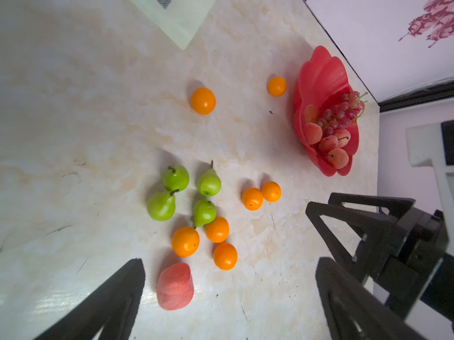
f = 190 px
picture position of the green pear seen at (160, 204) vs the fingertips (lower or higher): higher
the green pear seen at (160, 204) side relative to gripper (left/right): left
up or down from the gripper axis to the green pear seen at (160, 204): down
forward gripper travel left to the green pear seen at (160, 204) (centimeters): 10
